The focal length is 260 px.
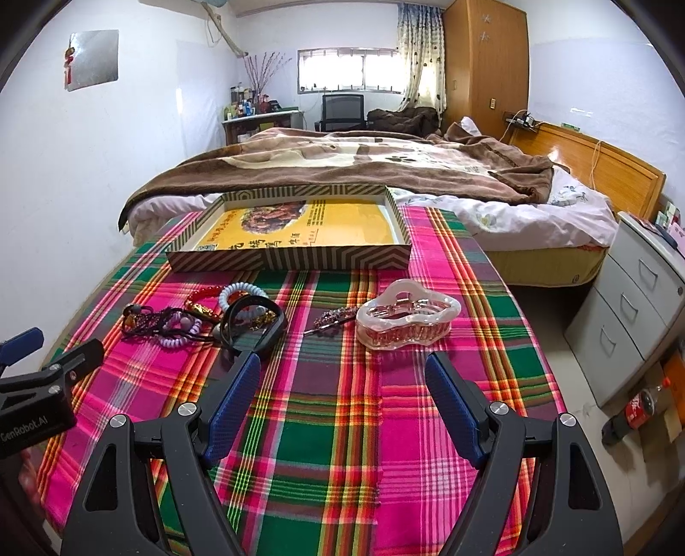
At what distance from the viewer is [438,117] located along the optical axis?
2.14 metres

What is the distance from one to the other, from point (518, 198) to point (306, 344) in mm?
881

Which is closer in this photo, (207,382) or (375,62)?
(207,382)

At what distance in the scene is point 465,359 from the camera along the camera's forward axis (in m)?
0.21

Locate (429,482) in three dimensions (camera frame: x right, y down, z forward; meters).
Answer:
(0.059, 0.129, 0.132)

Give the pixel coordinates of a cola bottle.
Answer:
(638, 411)

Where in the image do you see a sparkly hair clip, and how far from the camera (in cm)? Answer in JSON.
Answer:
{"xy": [336, 319], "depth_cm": 25.1}

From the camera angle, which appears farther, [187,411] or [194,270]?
[194,270]

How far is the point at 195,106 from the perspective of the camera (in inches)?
62.16

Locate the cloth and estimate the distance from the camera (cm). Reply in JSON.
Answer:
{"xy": [343, 449], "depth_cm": 15.5}

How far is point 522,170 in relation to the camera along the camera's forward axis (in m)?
0.91

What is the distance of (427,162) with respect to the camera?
41.56 inches

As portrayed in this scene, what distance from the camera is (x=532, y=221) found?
617 mm

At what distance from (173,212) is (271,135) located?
1180 mm

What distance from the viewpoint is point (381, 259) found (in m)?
0.30

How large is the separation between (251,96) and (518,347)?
308.2 centimetres

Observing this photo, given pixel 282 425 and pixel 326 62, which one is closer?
pixel 282 425

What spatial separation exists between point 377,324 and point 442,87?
2.83m

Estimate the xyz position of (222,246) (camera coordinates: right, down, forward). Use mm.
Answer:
(-175, -60, 363)

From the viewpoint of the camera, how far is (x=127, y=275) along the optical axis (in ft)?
1.06
